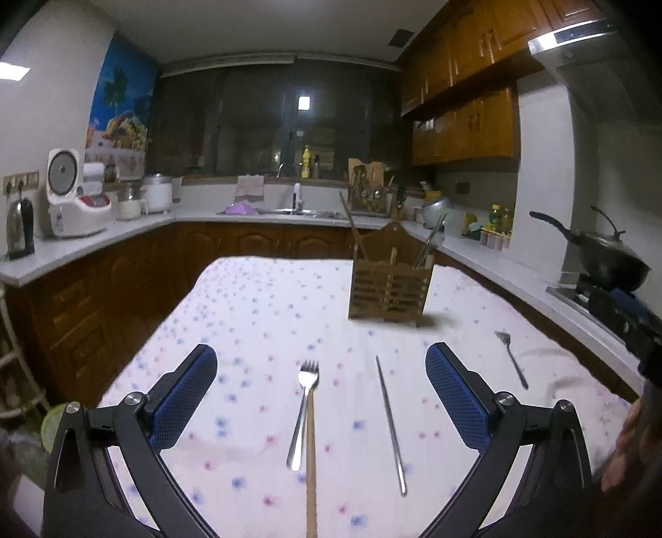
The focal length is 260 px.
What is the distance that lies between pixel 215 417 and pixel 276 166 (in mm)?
2047

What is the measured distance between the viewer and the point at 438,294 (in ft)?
1.996

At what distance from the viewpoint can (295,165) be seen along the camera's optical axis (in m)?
1.979

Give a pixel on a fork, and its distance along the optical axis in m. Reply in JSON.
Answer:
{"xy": [304, 410], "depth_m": 0.256}

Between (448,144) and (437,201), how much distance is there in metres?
0.399

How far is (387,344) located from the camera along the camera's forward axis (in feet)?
1.292

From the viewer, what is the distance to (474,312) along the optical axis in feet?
1.675

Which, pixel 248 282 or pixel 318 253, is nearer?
pixel 248 282

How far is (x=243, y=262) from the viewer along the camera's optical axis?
723 millimetres

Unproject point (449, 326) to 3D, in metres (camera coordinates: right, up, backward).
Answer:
(0.259, -0.108, -0.453)

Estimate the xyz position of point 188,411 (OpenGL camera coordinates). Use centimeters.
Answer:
(-4.8, -5.1, -7.6)

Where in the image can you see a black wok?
[608, 261]

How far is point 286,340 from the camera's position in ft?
1.275

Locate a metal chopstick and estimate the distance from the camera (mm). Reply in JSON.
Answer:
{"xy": [391, 422], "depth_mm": 241}

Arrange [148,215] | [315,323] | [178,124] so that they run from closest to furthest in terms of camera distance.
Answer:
[315,323]
[148,215]
[178,124]

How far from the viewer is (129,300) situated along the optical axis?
97.4cm

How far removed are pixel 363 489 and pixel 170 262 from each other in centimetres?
157.5

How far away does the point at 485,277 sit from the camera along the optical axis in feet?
2.376

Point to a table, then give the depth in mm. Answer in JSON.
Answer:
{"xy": [257, 315], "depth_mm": 456}

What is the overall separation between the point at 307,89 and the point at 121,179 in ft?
5.668

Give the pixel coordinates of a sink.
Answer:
[289,212]

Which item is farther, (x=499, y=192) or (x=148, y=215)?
(x=148, y=215)

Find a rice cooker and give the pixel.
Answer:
(75, 199)
